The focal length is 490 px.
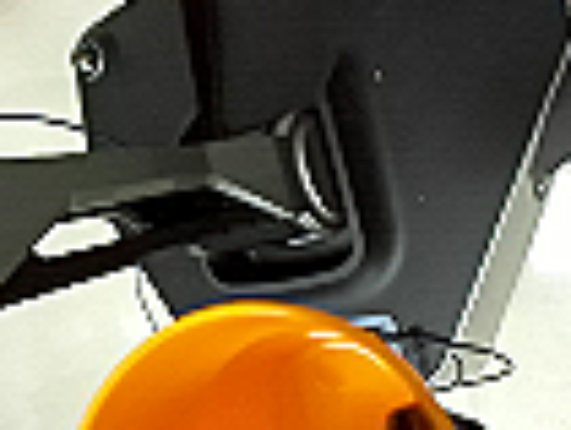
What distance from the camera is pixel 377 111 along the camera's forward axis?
46.9 centimetres

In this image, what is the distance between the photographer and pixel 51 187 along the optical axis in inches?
11.52

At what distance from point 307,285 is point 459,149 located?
19.7 cm

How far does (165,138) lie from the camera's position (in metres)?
0.655

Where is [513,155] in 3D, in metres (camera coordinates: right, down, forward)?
(0.195, -0.051, 0.399)

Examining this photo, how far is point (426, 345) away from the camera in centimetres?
44.8

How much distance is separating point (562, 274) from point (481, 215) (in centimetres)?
34.8

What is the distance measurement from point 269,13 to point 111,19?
243 millimetres

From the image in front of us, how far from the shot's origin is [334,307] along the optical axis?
19.60 inches

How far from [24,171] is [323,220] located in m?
0.239

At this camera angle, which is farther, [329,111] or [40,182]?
[329,111]

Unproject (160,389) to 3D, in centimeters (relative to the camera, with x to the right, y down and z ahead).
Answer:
(-3.8, 5.4, 15.8)

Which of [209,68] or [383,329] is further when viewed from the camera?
[209,68]

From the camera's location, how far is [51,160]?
30.0 cm

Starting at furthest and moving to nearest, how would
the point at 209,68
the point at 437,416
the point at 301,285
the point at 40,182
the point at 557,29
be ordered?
1. the point at 209,68
2. the point at 301,285
3. the point at 557,29
4. the point at 40,182
5. the point at 437,416

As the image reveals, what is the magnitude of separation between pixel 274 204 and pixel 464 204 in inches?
6.64

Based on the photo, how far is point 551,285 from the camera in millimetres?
674

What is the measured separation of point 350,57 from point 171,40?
26.8cm

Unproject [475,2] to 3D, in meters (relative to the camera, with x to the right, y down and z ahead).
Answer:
(0.169, -0.190, 0.419)

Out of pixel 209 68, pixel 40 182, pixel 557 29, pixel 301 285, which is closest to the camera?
pixel 40 182

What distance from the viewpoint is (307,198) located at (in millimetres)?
434

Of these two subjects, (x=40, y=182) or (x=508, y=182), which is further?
(x=508, y=182)

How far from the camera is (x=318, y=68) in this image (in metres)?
0.542
